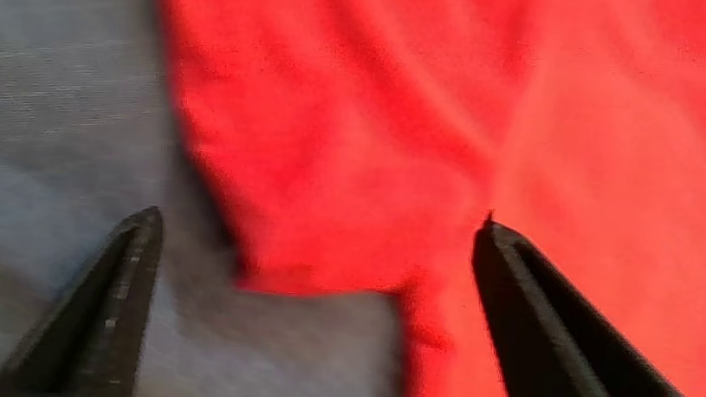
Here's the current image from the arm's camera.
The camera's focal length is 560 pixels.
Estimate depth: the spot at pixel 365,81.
154 mm
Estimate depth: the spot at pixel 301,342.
136 mm
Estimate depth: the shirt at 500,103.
186 mm
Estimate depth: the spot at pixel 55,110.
105 mm
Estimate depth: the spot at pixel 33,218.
100 mm
